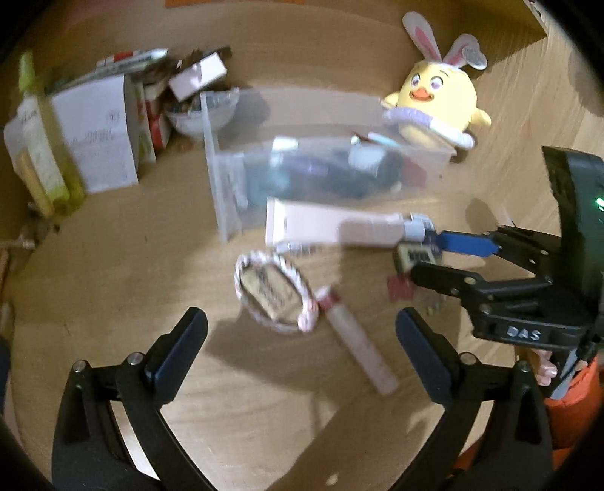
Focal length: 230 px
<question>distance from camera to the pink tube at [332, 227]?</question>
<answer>About 0.177 meters.</answer>
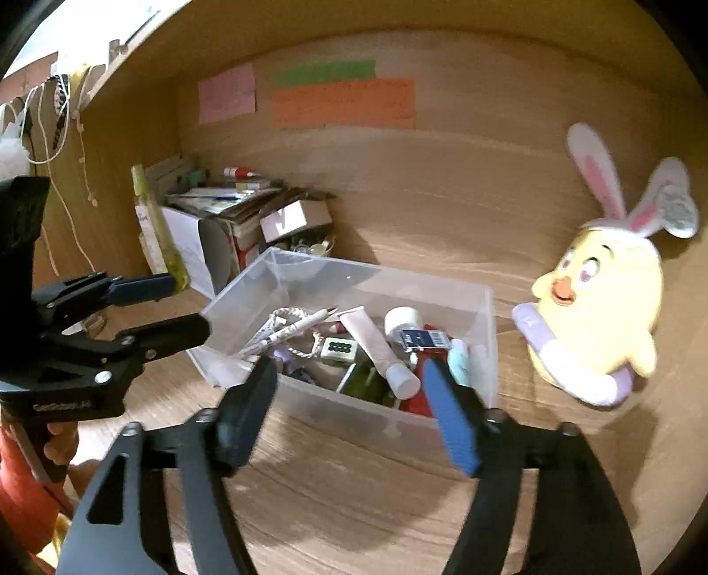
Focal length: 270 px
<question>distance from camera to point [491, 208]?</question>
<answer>About 0.283 meters.</answer>
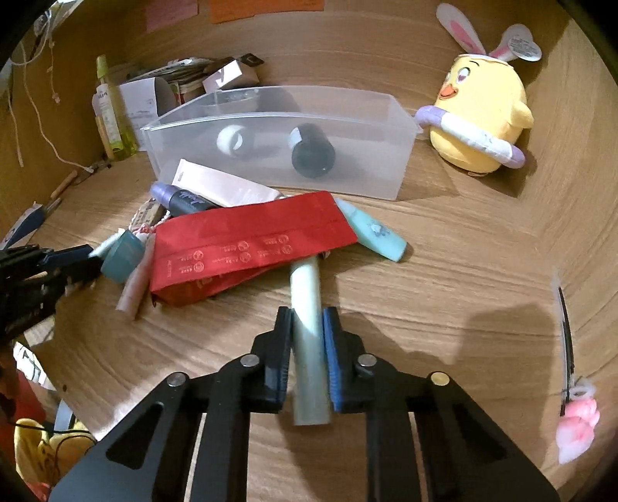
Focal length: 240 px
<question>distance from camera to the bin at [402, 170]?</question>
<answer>About 0.180 meters.</answer>
